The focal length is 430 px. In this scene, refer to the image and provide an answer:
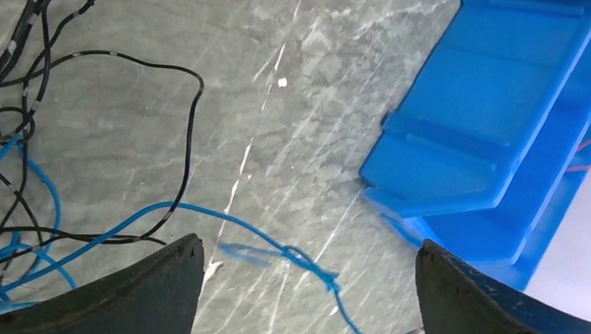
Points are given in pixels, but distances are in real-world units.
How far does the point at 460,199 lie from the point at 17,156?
9.80 inches

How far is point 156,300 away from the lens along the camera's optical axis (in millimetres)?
105

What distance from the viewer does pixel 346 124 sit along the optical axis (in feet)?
1.05

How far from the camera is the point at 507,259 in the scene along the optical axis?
1.240 feet

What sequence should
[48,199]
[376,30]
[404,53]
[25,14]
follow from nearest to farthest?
[25,14] → [48,199] → [376,30] → [404,53]

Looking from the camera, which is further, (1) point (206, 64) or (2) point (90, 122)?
(1) point (206, 64)

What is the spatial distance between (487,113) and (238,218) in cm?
19.5

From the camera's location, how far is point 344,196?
0.35 m

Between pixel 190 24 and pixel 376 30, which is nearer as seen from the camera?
pixel 190 24

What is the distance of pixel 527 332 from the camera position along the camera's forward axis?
0.208 ft

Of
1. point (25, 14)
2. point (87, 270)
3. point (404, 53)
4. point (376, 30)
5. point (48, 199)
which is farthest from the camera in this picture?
point (404, 53)

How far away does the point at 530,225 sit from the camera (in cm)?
38.0

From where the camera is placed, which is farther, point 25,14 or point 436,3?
point 436,3

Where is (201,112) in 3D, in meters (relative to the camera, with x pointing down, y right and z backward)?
(-0.028, -0.048, -0.230)

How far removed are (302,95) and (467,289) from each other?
0.666 ft

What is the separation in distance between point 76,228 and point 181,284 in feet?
0.35

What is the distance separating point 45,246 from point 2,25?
0.09 meters

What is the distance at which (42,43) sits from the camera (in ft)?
0.56

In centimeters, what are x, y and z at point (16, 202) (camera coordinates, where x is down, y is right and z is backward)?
(1.5, -11.5, -18.3)

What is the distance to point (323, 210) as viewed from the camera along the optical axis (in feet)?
1.10

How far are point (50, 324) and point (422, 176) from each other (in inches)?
10.83

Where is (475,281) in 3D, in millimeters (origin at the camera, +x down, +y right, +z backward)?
(27, 42, -95)

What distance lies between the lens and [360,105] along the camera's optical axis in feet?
1.06
